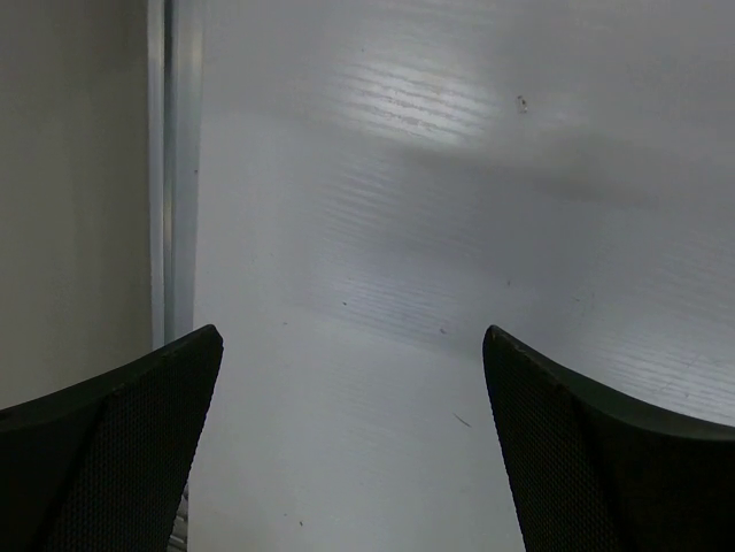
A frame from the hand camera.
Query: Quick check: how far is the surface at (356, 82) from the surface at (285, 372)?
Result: Around 6.8 inches, point to point.
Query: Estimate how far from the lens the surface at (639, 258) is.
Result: About 7.9 inches.
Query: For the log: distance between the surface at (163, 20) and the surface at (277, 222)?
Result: 4.7 inches or so.
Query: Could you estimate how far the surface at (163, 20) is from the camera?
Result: About 9.2 inches from the camera.
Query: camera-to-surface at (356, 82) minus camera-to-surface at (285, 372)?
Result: Looks like -2.9 inches.
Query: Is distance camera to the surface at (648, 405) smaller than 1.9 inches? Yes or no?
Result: No.
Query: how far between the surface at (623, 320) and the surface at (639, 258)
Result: ~1.2 inches
